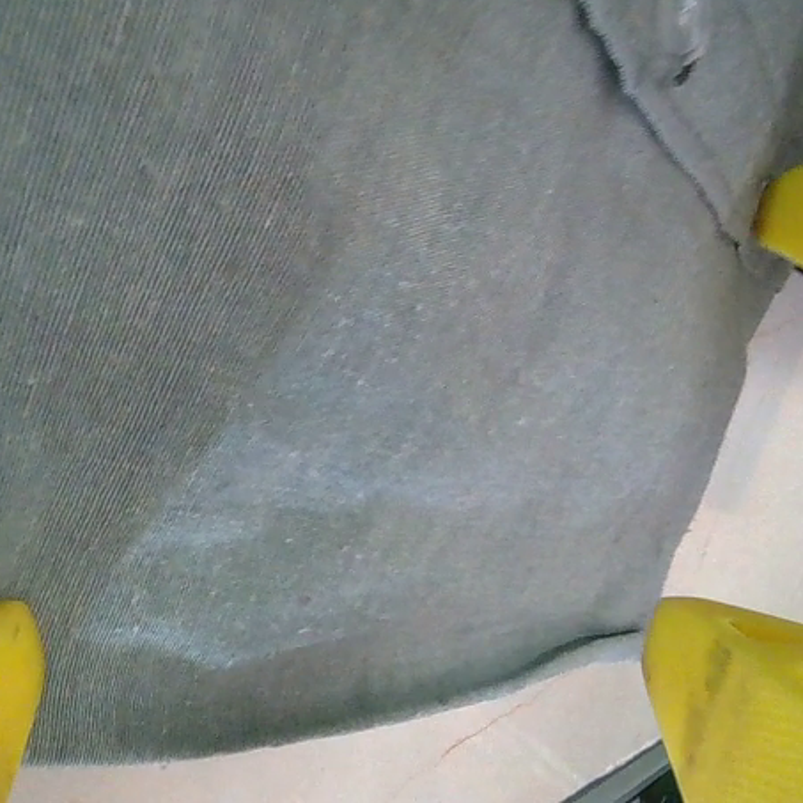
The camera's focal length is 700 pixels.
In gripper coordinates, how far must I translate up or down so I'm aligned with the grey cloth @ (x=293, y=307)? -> up 3.5 centimetres
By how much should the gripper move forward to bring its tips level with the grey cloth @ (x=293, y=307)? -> 3.3 centimetres
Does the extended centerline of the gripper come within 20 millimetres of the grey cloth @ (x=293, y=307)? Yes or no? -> no
